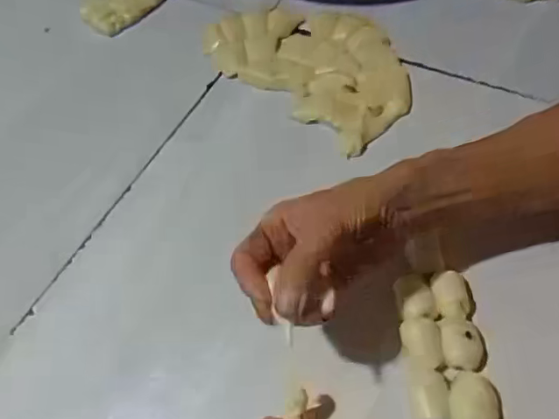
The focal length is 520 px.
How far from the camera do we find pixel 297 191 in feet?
2.205

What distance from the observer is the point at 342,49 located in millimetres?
578

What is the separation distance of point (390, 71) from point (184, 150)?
264mm

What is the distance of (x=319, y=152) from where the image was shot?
0.635 meters

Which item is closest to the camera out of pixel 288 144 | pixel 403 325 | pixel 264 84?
pixel 403 325

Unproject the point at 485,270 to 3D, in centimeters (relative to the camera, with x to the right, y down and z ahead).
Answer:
(17.6, 5.1, 43.4)

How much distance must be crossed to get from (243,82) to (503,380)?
388 millimetres

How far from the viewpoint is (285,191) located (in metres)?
0.677

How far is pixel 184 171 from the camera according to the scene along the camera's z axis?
664mm

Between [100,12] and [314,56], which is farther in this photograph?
[100,12]

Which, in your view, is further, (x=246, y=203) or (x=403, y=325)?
(x=246, y=203)

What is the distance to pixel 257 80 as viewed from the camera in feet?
1.878

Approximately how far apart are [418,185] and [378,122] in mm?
184

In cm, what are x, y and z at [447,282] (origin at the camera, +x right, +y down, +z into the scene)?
(13.4, 5.8, 40.7)

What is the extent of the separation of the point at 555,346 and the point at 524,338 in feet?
0.080

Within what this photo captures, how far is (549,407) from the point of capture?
399mm

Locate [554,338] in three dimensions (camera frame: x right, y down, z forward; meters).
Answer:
(0.224, 0.104, 0.411)

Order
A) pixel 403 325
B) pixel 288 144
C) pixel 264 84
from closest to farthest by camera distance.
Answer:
pixel 403 325 < pixel 264 84 < pixel 288 144

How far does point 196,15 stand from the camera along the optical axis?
2.205ft

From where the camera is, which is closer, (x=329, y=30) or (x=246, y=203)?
(x=329, y=30)

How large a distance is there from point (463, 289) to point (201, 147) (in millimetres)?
363

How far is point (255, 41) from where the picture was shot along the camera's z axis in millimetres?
602

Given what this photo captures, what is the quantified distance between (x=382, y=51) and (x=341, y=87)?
7.9 centimetres
